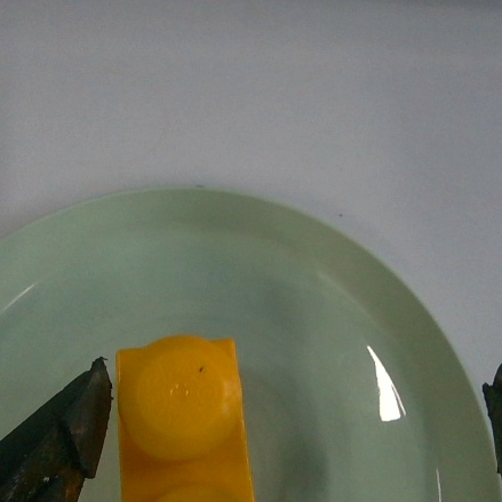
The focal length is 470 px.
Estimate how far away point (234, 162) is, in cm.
19.7
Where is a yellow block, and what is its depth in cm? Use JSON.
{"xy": [183, 447], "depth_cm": 9.2}
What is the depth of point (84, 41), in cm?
21.4
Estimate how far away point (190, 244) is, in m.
0.17
